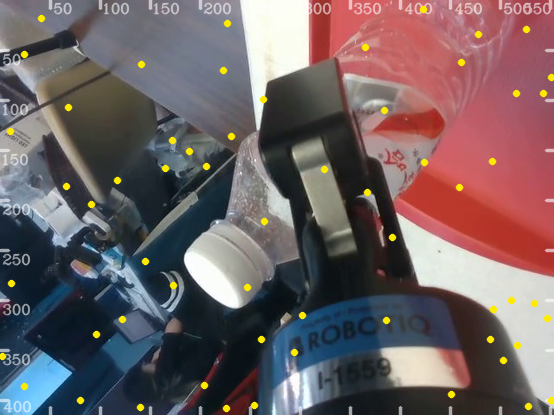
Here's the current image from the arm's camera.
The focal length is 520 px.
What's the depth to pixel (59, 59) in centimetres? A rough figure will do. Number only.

157

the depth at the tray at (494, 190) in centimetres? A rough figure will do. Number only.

40

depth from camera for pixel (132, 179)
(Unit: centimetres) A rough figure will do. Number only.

235

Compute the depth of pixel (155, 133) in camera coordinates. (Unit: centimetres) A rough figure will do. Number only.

200

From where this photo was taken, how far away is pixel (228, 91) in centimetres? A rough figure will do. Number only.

62

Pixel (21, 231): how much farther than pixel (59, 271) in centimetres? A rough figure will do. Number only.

57

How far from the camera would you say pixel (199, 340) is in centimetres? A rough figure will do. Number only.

274

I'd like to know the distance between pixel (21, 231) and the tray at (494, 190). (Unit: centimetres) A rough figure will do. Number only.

263

